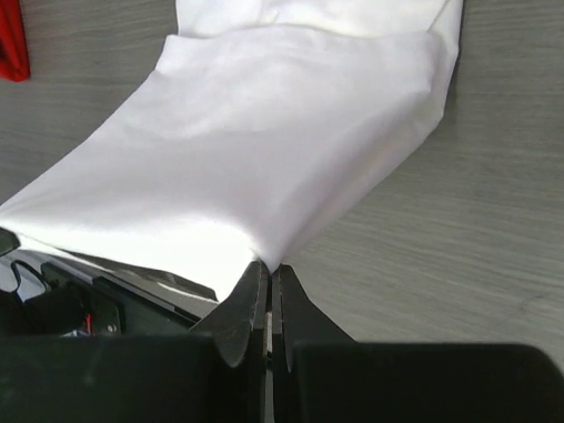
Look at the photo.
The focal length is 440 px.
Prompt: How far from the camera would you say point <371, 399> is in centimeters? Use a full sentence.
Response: The distance between the lens and point <371, 399> is 3.2 centimeters.

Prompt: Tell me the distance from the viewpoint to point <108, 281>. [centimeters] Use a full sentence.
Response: The depth of point <108, 281> is 54.7 centimeters.

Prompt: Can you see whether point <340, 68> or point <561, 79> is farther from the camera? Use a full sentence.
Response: Between point <340, 68> and point <561, 79>, the greater distance from the camera belongs to point <340, 68>.

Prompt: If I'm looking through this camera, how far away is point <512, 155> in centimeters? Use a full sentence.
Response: From the viewpoint of this photo, point <512, 155> is 23.7 centimeters away.

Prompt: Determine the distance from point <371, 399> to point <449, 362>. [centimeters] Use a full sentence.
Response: A string stretched from point <371, 399> to point <449, 362> would measure 0.7 centimeters.

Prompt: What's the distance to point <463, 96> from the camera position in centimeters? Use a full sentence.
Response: In this image, the depth of point <463, 96> is roughly 24.6 centimeters.

